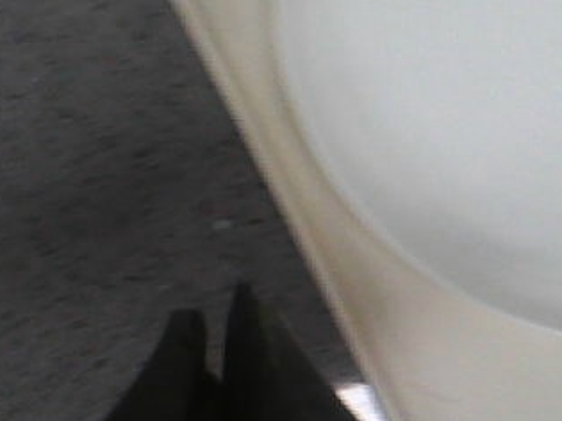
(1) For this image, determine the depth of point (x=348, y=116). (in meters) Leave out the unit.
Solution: 0.261
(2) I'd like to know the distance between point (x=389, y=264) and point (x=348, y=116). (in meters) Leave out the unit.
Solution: 0.046
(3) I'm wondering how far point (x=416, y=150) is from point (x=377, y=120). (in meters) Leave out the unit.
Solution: 0.015
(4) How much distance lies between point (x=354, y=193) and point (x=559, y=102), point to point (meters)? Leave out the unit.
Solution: 0.067
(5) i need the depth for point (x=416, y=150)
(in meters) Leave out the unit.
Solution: 0.261
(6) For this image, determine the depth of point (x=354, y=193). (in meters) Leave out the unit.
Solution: 0.253
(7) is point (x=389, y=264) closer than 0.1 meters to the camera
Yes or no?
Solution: no
